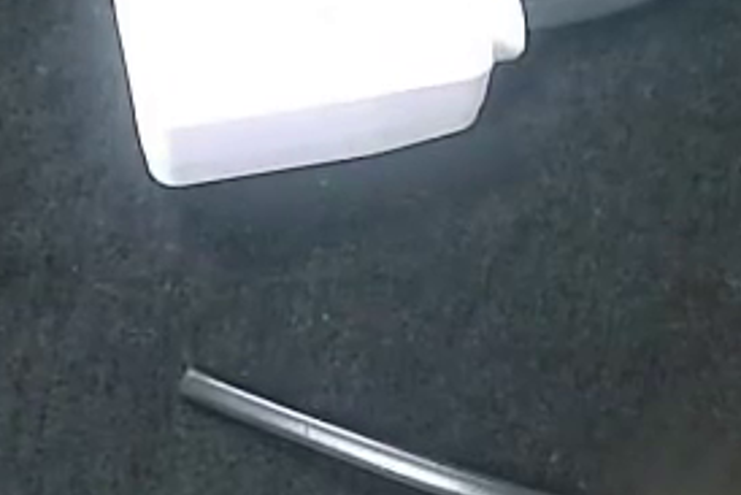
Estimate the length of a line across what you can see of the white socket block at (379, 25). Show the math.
Real size ≈ 5.5 cm
Edge pixels: (128, 64), (521, 4)
Size in pixels = √((521 − 128)² + (64 − 4)²) = 398 px
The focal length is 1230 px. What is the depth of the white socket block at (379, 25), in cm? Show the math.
Distance = focal length × real size ÷ size in pixels = 1230 × 5.5 ÷ 398 = 17.0 cm
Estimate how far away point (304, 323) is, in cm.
17.2
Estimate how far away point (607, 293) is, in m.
0.172
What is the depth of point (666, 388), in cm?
16.9
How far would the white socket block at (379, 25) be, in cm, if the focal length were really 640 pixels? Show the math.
Distance = focal length × real size ÷ size in pixels = 640 × 5.5 ÷ 398 = 8.8 cm
